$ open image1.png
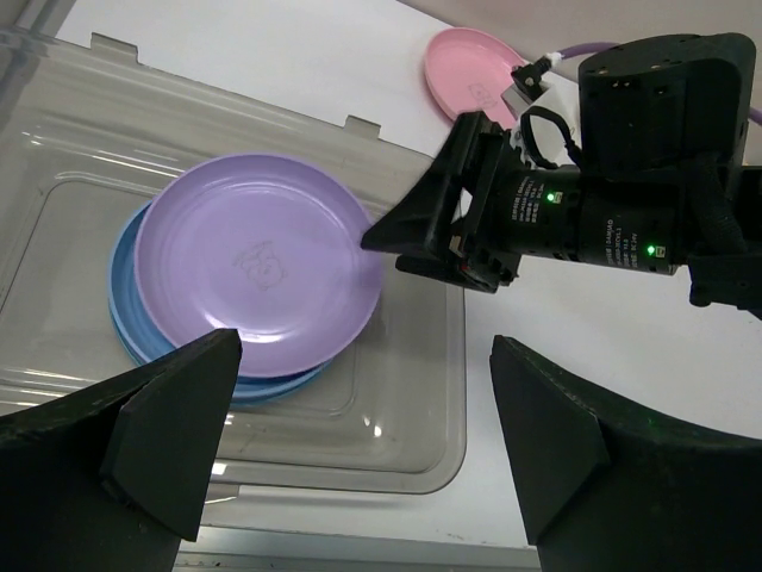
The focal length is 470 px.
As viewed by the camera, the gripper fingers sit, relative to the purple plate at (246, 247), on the right.
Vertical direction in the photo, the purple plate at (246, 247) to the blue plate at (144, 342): down.
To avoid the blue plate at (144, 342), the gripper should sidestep right.
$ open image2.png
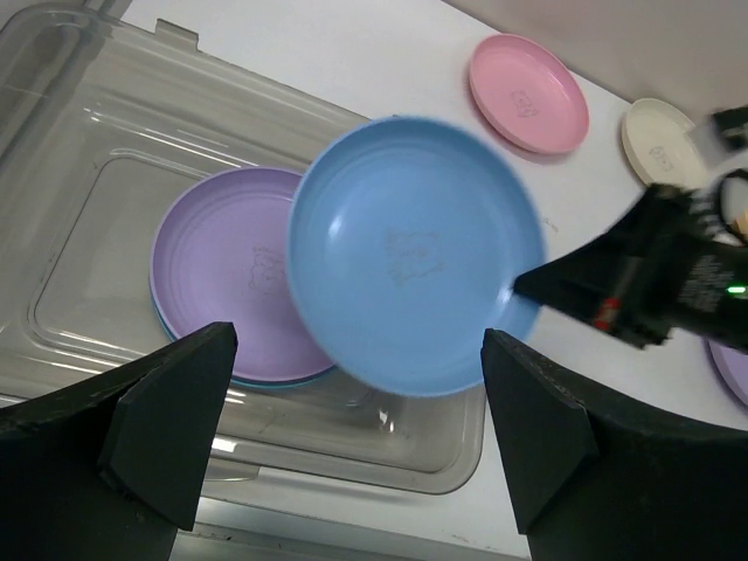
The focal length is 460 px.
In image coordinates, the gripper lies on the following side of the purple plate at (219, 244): right.
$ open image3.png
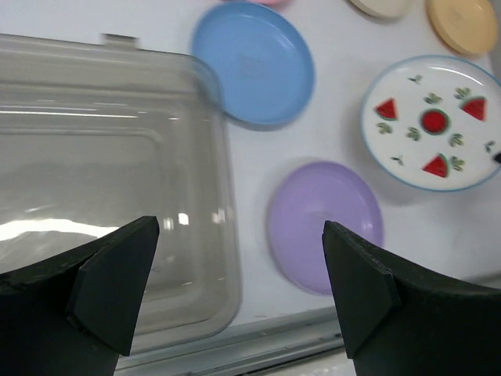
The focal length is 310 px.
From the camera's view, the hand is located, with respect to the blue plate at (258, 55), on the left.
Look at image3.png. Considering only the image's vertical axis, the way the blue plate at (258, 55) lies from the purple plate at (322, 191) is up.
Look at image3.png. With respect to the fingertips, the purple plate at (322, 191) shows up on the right side of the frame.
